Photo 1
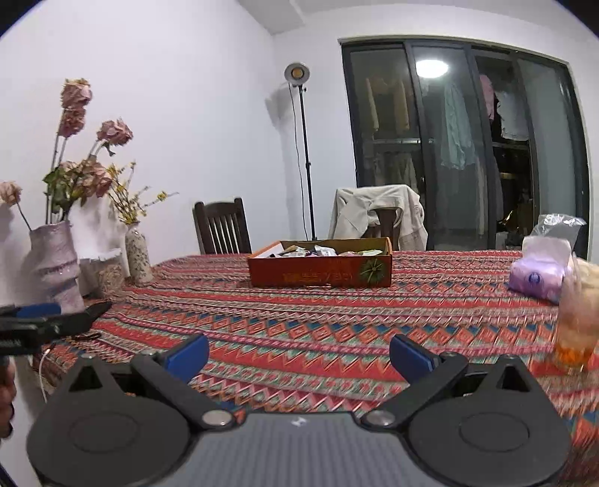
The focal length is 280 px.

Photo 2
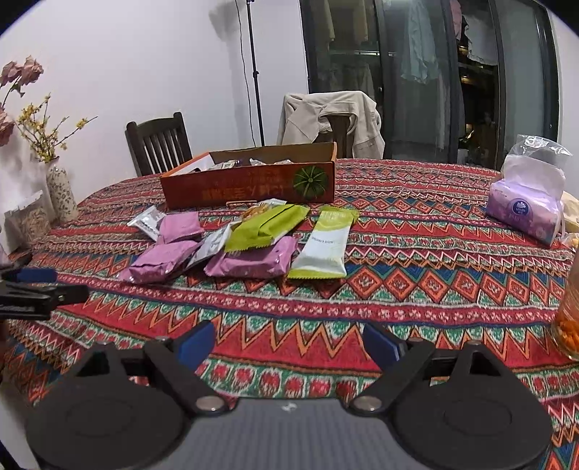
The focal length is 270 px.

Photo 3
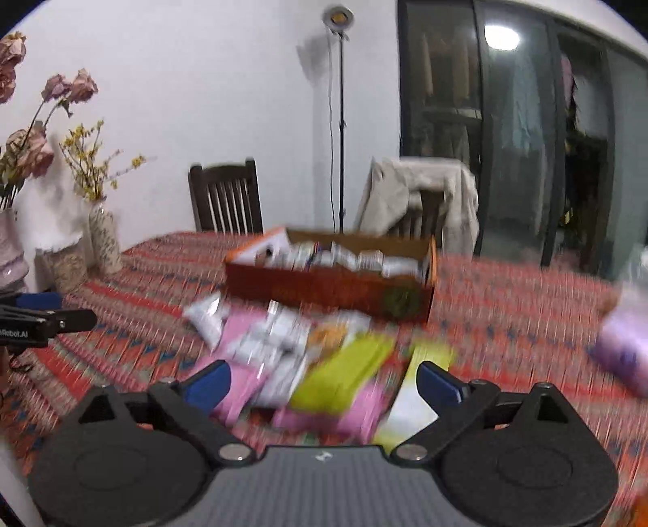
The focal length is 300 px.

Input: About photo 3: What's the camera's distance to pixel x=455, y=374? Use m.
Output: 0.31
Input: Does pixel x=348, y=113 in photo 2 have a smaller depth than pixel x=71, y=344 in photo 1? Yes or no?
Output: No.
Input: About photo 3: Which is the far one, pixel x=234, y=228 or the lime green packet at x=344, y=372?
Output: pixel x=234, y=228
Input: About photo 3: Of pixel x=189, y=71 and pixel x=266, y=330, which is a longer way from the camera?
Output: pixel x=189, y=71
